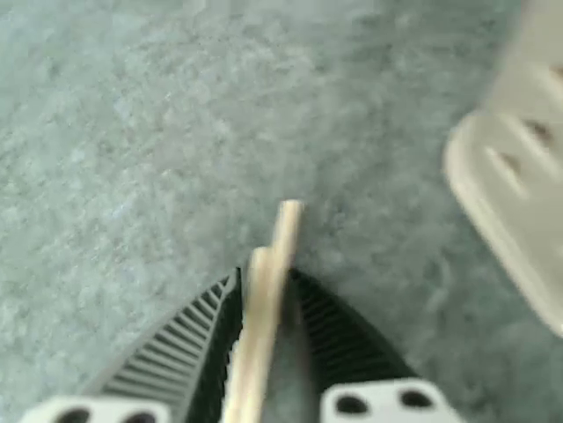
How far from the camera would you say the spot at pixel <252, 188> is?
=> ~13.0 centimeters
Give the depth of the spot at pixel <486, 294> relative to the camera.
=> ~11.0 centimeters
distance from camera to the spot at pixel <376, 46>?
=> ~12.6 centimeters
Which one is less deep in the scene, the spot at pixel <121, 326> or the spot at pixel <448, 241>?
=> the spot at pixel <448, 241>
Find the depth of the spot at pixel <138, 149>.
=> ~13.8 centimeters
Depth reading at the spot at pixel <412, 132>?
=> ~12.0 centimeters
